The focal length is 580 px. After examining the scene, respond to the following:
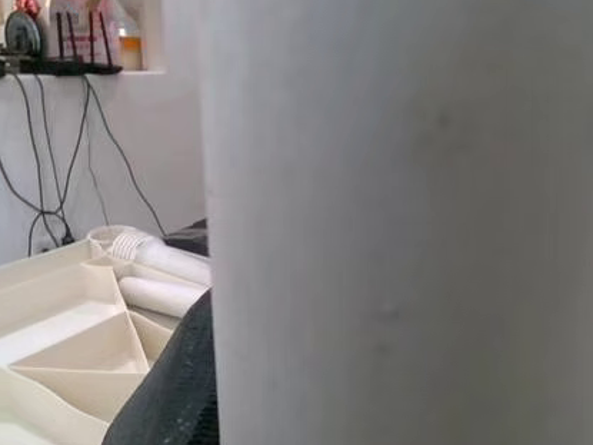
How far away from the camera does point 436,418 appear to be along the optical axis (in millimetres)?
53

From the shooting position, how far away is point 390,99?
1.79 inches

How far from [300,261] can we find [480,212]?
0.052 ft

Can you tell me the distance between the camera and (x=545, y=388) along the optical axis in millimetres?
54

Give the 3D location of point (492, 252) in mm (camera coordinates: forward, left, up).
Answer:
(49, -17, -3)

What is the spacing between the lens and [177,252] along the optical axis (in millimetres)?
535

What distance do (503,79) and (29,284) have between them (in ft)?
1.721

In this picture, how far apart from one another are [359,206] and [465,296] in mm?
12

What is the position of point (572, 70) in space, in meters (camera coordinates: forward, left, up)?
(0.045, -0.022, 0.012)

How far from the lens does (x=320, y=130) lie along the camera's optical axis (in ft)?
0.155

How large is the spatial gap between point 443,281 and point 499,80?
17mm

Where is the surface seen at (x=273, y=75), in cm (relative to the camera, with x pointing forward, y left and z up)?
(4.8, 0.2, 1.2)

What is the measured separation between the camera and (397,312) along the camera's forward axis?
0.165ft

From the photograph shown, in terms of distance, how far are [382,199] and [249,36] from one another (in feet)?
0.057

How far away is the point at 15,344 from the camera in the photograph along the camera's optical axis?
44.3cm

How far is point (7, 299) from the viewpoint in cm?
48.2

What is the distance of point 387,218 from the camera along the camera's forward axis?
4.8 cm
